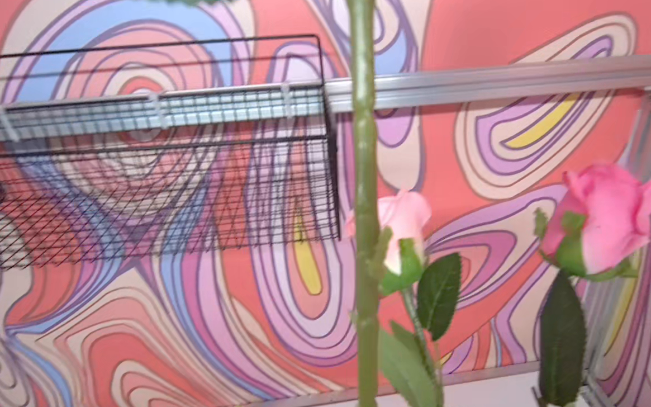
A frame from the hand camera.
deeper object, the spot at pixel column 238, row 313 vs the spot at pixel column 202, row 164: spot at pixel column 238, row 313
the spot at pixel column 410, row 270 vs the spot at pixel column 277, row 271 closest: spot at pixel column 410, row 270
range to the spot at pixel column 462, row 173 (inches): 19.6
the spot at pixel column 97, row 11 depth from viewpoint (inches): 17.0
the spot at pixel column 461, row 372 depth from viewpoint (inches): 24.2
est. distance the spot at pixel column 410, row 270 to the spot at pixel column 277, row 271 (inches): 14.1
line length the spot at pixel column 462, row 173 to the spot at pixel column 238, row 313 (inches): 14.9
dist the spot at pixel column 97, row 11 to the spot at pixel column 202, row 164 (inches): 6.8
